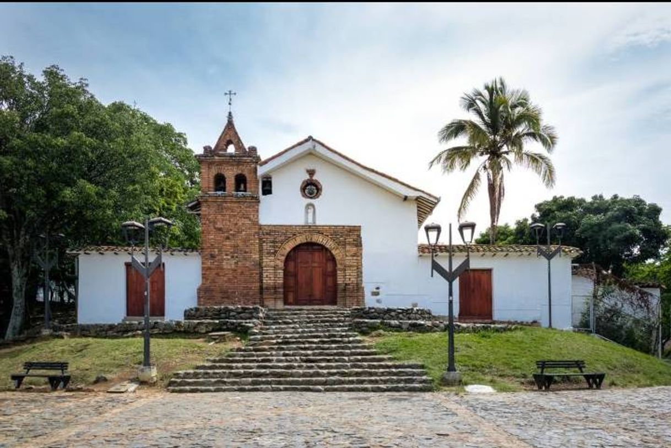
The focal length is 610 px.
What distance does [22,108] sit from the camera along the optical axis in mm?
19172

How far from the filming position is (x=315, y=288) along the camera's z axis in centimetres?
1991

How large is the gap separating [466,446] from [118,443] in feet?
14.2

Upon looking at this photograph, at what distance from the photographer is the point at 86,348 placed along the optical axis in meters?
15.6

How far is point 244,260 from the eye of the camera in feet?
63.4

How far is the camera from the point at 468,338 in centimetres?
1574

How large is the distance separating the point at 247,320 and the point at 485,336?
655 cm

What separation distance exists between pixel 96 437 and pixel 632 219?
28.6m

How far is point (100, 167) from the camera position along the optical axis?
19.8 meters

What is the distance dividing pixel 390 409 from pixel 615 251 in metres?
23.4

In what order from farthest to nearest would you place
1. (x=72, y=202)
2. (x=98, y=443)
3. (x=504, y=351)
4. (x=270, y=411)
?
(x=72, y=202) > (x=504, y=351) > (x=270, y=411) > (x=98, y=443)

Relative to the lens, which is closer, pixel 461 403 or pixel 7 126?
pixel 461 403

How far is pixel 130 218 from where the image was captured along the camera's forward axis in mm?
20797

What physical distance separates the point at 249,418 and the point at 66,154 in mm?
12443

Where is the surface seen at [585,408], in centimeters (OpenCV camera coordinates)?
(425, 314, 1033)

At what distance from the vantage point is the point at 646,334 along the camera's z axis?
809 inches

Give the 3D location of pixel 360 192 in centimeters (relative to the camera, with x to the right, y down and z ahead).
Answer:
(83, -103, 2016)

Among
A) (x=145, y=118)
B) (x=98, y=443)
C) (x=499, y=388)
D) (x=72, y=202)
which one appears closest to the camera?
(x=98, y=443)

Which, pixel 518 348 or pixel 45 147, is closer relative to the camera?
pixel 518 348

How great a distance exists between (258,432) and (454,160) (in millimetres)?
19573

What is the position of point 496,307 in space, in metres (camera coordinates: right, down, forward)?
(5.40, 2.82, 20.36)

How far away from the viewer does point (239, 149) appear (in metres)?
19.8

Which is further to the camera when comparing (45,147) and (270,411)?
(45,147)
